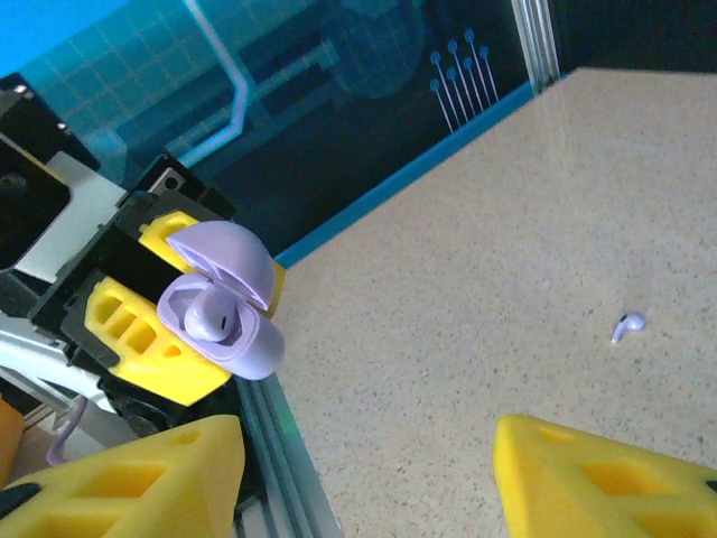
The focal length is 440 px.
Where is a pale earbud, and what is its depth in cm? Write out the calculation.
Pixel: (210, 318)
Opposite edges: (197, 340), (226, 291)
Size in pixels = sqrt((226 - 197)^2 + (340 - 291)^2) = 57 px
True size ≈ 1.7 cm
Depth = focal length * true size / size in pixels = 440 * 1.7 / 57 = 13.1 cm
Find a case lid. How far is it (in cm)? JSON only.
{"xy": [220, 249], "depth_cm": 13.1}
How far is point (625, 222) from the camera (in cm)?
46.9
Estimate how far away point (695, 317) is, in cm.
36.2
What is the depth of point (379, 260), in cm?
61.8
